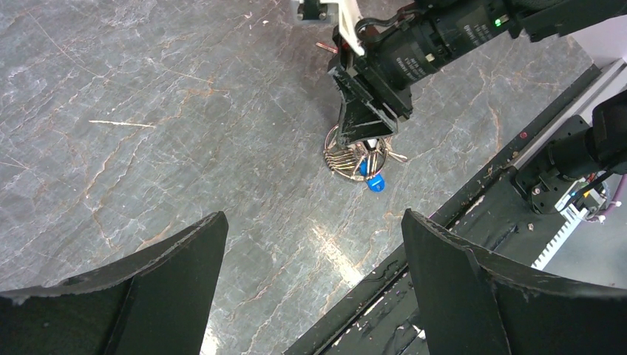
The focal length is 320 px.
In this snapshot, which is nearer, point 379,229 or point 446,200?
point 379,229

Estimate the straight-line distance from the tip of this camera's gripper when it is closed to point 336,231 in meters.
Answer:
0.243

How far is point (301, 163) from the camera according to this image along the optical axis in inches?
15.77

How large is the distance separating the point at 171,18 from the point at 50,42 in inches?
5.45

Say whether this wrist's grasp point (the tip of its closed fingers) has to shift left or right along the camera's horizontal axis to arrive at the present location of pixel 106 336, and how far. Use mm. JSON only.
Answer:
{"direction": "left", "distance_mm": 41}

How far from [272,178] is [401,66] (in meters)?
0.193

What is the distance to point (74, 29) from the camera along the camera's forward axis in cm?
38.0

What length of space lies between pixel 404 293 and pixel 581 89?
1.675 feet

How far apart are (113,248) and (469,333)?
0.352 m

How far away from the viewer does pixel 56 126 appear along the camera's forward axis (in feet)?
1.136

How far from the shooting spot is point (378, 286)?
0.382 metres

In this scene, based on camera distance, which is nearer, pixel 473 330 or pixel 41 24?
pixel 473 330

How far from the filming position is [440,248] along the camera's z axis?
4.08 inches

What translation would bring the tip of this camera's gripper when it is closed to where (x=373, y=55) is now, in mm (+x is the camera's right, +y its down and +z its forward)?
(51, -129, 137)

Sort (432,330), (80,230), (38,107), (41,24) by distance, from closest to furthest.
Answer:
(432,330), (80,230), (38,107), (41,24)

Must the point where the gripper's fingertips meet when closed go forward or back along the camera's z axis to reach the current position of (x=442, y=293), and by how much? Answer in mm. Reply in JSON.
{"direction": "back", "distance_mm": 47}

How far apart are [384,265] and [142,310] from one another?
347 millimetres

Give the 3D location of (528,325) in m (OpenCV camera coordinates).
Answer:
(0.041, 0.029, 0.061)

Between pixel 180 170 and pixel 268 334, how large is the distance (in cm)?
20.6

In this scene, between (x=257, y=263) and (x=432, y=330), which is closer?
(x=432, y=330)

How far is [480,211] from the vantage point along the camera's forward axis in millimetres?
441

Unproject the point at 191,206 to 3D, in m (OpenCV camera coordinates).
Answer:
(-0.142, 0.032, 0.357)

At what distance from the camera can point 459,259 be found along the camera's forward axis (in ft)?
0.297

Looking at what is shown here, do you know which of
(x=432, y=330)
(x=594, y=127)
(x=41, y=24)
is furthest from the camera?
(x=594, y=127)

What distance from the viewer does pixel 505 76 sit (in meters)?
0.527

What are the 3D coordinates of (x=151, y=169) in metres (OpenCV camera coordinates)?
(-0.187, -0.009, 0.357)

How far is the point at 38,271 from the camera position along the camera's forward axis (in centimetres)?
30.7
